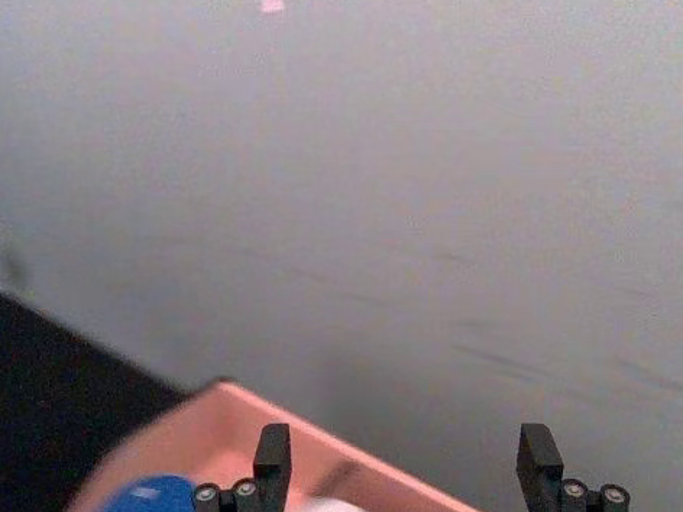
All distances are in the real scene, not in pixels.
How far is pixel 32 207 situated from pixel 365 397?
1.520ft

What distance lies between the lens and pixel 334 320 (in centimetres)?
42.1

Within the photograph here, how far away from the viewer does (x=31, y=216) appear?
0.673m

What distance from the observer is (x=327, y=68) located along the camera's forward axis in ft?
1.147

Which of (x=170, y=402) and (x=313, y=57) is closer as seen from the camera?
(x=313, y=57)

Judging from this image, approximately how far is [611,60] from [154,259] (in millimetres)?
428

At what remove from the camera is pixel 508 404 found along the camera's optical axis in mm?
350

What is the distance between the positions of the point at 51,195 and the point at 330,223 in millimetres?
386

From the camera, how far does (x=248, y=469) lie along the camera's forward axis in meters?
0.376

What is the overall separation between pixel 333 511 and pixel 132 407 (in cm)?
42.5

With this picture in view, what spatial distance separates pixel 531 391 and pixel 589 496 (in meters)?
0.213

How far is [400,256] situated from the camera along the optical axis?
14.34 inches

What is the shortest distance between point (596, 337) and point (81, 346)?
577mm

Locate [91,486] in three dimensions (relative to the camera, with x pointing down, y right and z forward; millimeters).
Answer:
(124, -134, 312)

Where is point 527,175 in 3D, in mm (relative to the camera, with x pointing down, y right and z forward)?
(-42, 98, 294)

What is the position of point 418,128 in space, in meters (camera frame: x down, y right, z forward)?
(-0.073, 0.044, 0.324)

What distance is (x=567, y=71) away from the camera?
0.865ft

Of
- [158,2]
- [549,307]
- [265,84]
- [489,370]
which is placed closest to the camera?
[549,307]

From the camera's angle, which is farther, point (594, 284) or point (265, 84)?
point (265, 84)

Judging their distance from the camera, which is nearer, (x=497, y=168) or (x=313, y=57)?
(x=497, y=168)

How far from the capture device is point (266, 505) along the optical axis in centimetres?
13.6

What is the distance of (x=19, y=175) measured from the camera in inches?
25.76

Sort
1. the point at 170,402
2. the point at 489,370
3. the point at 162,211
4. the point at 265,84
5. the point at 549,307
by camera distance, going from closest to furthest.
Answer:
the point at 549,307 → the point at 489,370 → the point at 265,84 → the point at 162,211 → the point at 170,402
